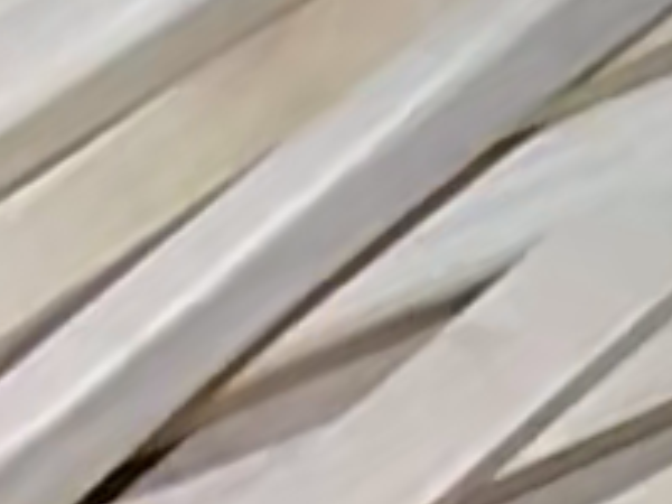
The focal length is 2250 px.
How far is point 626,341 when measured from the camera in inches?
29.22

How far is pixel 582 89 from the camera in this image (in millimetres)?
783

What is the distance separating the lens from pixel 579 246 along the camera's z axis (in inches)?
29.52

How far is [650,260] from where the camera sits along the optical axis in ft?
2.473

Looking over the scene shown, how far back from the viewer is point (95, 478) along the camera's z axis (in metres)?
0.705

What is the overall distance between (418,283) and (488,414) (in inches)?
1.95

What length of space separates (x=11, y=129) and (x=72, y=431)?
9.7 centimetres

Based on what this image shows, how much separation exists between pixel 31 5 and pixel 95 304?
0.326 ft

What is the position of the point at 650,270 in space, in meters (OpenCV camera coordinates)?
(0.102, 0.006, 0.752)

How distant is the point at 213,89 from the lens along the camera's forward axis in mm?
722

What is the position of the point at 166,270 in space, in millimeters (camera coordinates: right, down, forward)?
(-53, 6, 702)

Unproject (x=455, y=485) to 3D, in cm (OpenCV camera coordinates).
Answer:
(3.7, 7.3, 70.5)

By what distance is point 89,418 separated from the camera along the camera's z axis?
0.699 meters

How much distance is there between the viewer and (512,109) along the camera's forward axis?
0.777 m

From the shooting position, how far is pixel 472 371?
2.377 ft

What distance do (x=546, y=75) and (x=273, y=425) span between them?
15.2 cm
